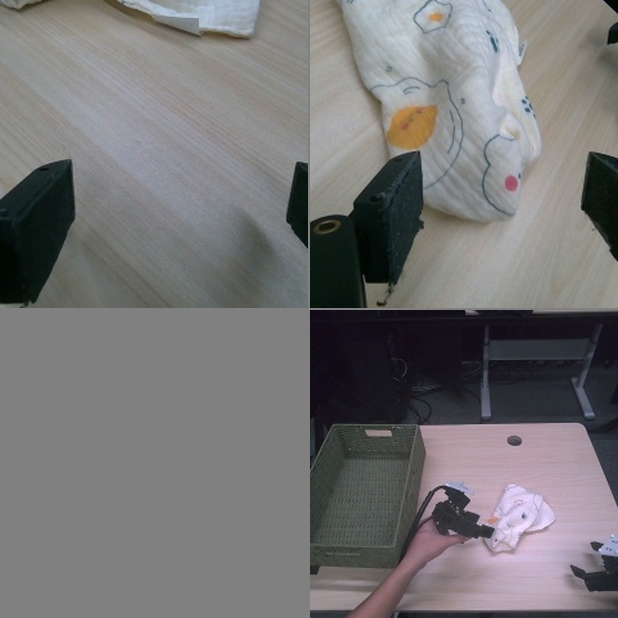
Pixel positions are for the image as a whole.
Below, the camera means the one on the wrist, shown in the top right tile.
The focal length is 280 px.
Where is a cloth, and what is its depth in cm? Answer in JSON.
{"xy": [458, 96], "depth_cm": 15.0}
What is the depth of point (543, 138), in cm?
23.0
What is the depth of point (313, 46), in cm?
17.7
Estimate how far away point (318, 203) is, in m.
0.146
